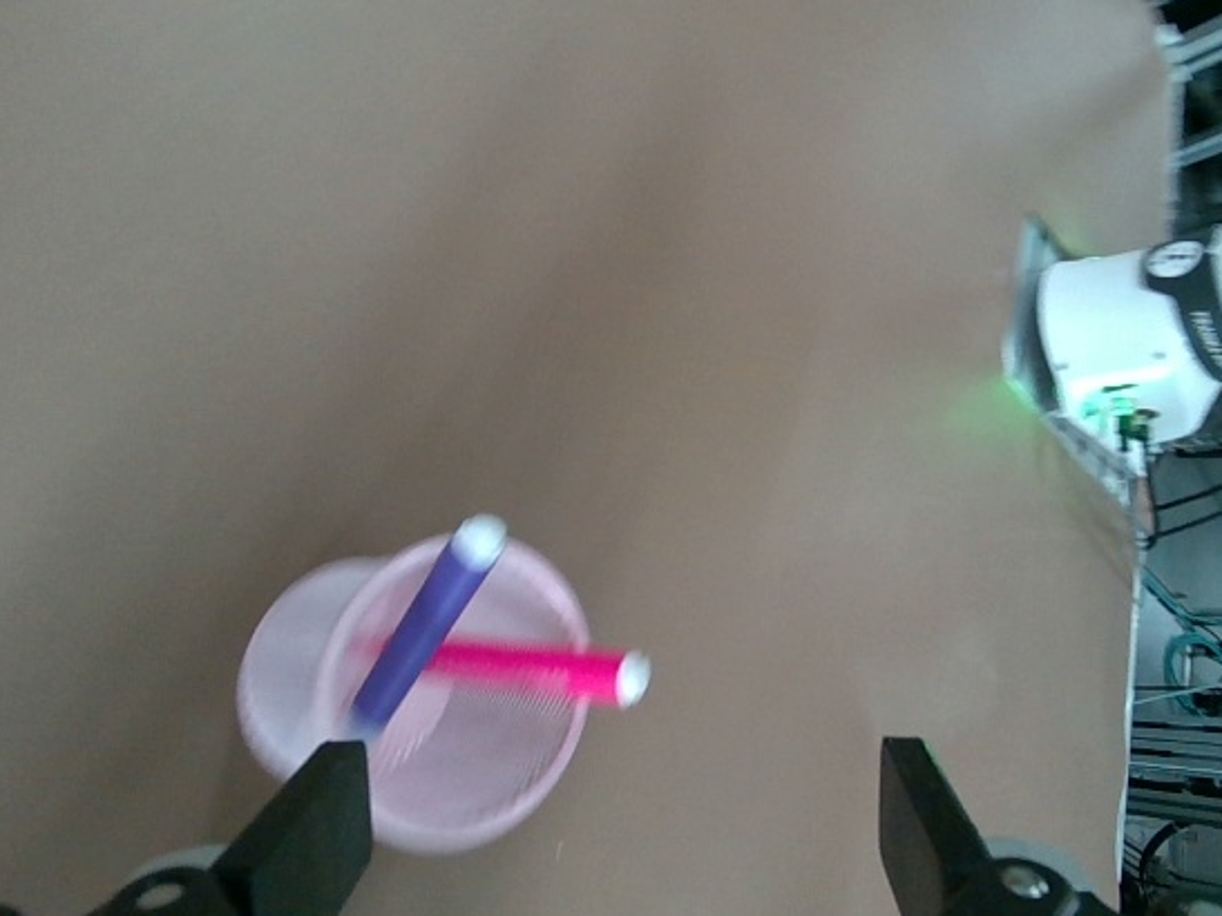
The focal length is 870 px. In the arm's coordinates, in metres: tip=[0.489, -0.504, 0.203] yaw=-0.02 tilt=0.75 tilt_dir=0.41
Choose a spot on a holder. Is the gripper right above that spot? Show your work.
Holder: pixel (296, 655)
Spot straight below the gripper: (390, 708)
Gap right in the picture ≈ -0.006 m
Gap up in the picture ≈ 0.012 m
Picture right, in the arm's axes = (cos(yaw), sin(yaw)) = (cos(-0.02), sin(-0.02)) = (1.000, -0.020)
Picture up, in the arm's axes = (-sin(yaw), cos(yaw)) = (0.020, 1.000)
Move = gap right × picture right + gap up × picture up = -0.006 × (1.000, -0.020) + 0.012 × (0.020, 1.000) = (-0.006, 0.012) m
Target = tip + move = (0.489, -0.504) + (-0.006, 0.012) = (0.483, -0.492) m
Distance to move = √((-0.006)² + 0.012²) = 0.013 m
Lined up (within 0.02 m)? 0.013 < 0.02, so yes
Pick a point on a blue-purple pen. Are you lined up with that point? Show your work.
Blue-purple pen: pixel (425, 628)
Spot straight below the gripper: (390, 708)
Gap right in the picture ≈ -0.001 m
Gap up in the picture ≈ 0.023 m
Picture right, in the arm's axes = (cos(yaw), sin(yaw)) = (cos(-0.02), sin(-0.02)) = (1.000, -0.020)
Picture up, in the arm's axes = (-sin(yaw), cos(yaw)) = (0.020, 1.000)
Move = gap right × picture right + gap up × picture up = -0.001 × (1.000, -0.020) + 0.023 × (0.020, 1.000) = (-0.001, 0.023) m
Target = tip + move = (0.489, -0.504) + (-0.001, 0.023) = (0.488, -0.481) m
Distance to move = √((-0.001)² + 0.023²) = 0.023 m
Lined up (within 0.02 m)? 0.023 ≥ 0.02, so no
